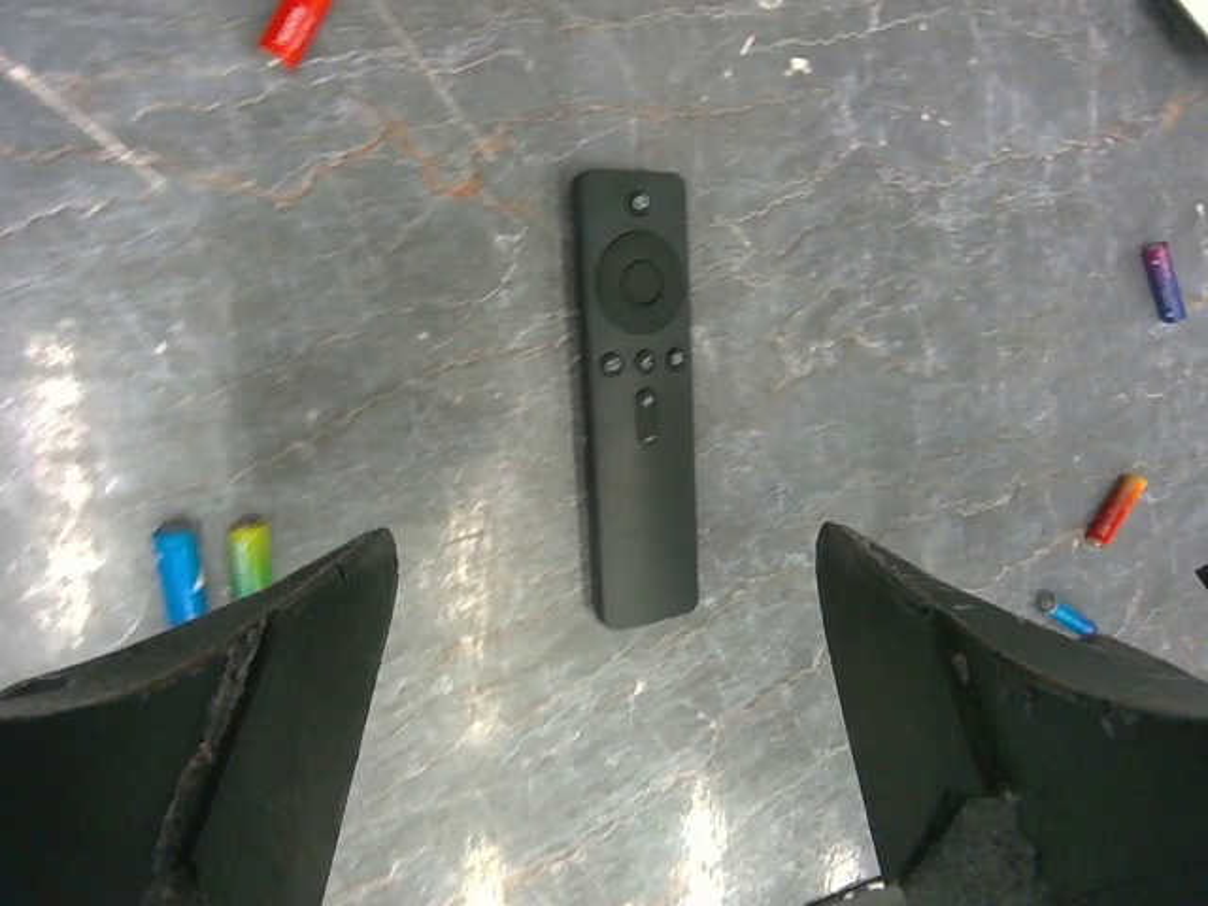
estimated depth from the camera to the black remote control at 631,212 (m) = 0.23
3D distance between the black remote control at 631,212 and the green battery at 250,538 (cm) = 15
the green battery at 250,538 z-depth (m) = 0.20
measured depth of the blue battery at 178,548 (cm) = 19
